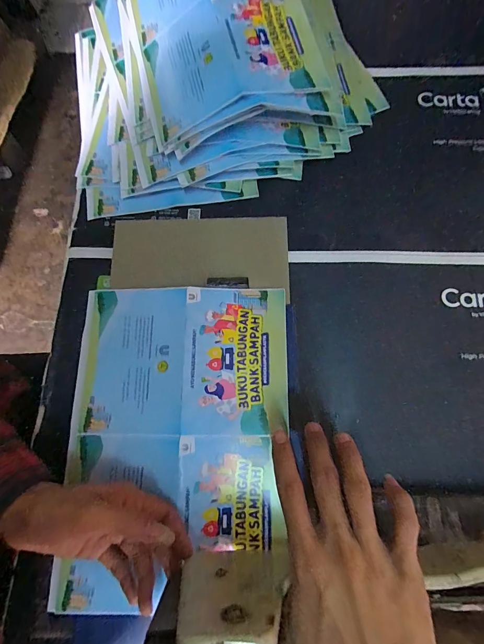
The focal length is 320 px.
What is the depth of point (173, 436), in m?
0.30
